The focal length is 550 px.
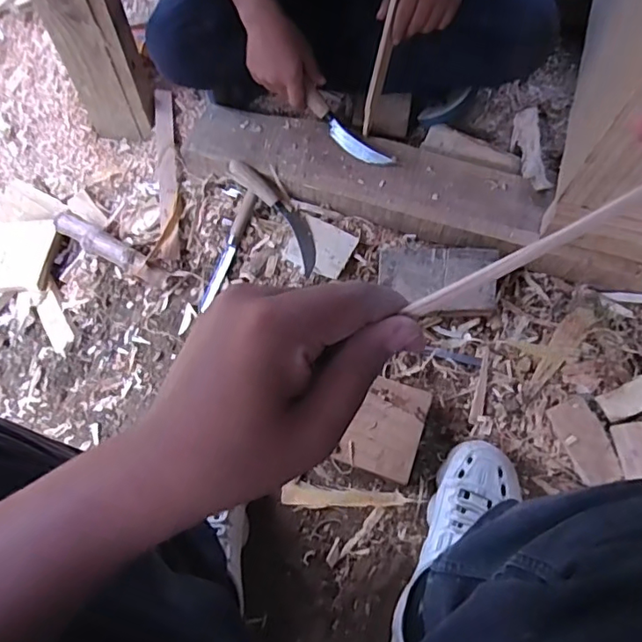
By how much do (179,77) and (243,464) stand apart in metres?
0.808

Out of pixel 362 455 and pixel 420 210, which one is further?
pixel 420 210

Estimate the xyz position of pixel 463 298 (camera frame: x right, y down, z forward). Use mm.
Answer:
(201, -32, 772)

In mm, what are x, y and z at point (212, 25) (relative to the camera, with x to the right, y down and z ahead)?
(-164, -446, 820)

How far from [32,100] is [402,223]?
803 millimetres

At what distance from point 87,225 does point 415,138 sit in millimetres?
562

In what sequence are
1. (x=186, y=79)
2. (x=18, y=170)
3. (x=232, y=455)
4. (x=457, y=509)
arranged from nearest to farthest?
1. (x=232, y=455)
2. (x=457, y=509)
3. (x=186, y=79)
4. (x=18, y=170)

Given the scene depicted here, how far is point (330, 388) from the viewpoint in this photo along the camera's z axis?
0.228 metres

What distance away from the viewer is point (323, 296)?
8.48 inches

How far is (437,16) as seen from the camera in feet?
2.739

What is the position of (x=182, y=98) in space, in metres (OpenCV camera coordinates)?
(-0.250, -0.401, 0.984)

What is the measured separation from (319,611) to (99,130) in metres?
0.896

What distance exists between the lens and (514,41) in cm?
82.6

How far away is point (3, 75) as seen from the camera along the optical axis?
44.55 inches

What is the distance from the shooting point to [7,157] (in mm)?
1107

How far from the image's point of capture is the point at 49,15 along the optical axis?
0.809 metres

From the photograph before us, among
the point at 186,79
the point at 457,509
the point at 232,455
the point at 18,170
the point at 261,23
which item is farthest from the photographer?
the point at 18,170

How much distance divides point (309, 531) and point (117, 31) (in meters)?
0.772

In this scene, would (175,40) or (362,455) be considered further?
(175,40)

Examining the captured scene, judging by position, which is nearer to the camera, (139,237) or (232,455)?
(232,455)

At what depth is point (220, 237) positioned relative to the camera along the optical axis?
2.869ft

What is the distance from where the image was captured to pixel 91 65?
0.881 m

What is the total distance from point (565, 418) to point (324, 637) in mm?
413
